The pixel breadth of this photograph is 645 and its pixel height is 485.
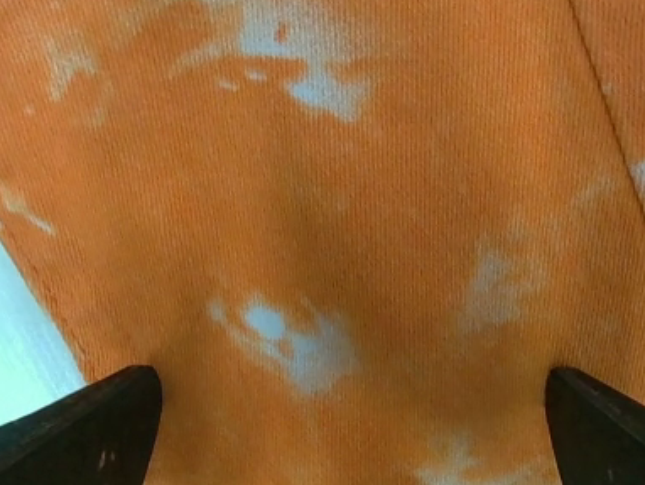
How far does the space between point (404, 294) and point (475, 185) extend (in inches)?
1.07

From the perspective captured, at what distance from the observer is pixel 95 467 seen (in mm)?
118

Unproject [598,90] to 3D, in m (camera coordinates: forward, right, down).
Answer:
(0.124, 0.052, -0.029)

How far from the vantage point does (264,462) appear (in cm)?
15.5

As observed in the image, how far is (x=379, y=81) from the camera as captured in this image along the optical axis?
0.129 metres

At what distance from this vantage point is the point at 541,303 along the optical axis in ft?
0.443

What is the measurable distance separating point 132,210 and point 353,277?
0.160 ft

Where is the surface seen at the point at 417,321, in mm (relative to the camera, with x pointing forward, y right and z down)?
(140, 21, 17)

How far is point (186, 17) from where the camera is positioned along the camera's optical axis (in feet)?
0.432

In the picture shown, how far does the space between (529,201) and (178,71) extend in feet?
0.242

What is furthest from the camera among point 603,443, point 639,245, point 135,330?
point 135,330

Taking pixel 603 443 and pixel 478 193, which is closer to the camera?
pixel 603 443

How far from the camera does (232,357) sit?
14.9cm

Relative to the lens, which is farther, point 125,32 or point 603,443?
point 125,32

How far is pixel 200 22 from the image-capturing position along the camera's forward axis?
13.1cm

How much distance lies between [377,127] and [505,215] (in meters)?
0.031

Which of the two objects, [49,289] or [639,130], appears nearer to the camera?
[639,130]

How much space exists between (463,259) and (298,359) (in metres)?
0.043

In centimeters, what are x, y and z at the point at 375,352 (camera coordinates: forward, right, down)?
(14.4, 1.2, 2.4)

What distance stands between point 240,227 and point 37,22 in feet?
0.179

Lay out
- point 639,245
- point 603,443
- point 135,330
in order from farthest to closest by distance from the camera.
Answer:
point 135,330, point 639,245, point 603,443

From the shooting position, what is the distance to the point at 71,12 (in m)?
0.135

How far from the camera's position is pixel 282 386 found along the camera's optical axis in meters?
0.149
